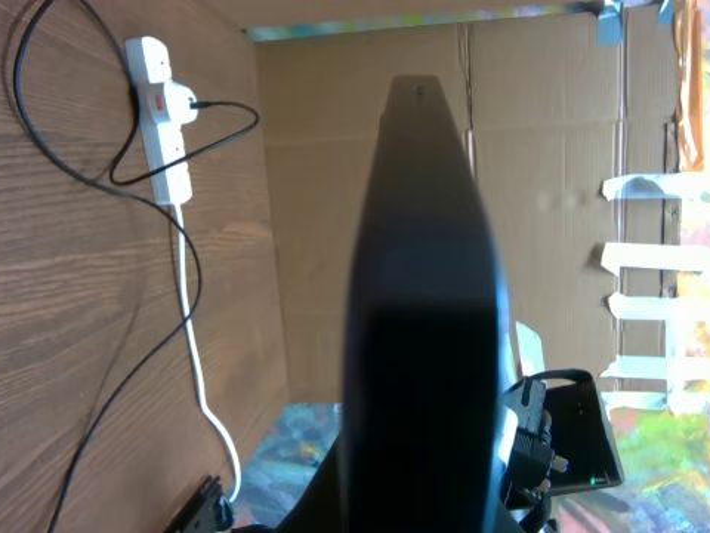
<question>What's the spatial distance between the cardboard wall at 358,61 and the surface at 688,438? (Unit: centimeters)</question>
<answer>109.9</answer>
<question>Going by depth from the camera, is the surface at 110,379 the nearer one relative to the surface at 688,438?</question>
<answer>yes</answer>
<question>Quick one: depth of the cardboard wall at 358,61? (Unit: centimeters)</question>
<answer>100.9</answer>
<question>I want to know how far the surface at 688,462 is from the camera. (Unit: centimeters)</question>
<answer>102.4</answer>
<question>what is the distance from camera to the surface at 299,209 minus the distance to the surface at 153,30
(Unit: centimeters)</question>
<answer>41.9</answer>
